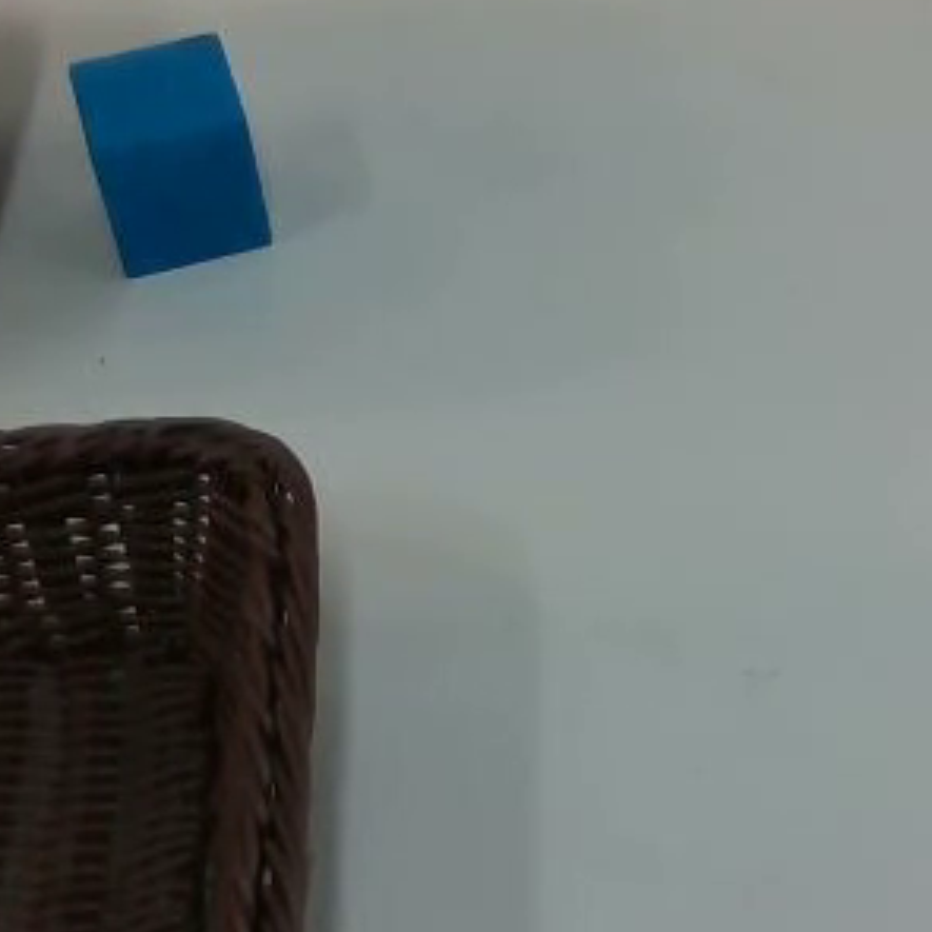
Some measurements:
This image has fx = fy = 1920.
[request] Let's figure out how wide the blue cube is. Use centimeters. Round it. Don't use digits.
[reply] Five centimetres
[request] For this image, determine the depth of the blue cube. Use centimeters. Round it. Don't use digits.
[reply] Fifty-nine centimetres
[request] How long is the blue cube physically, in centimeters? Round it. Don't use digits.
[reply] Seven centimetres
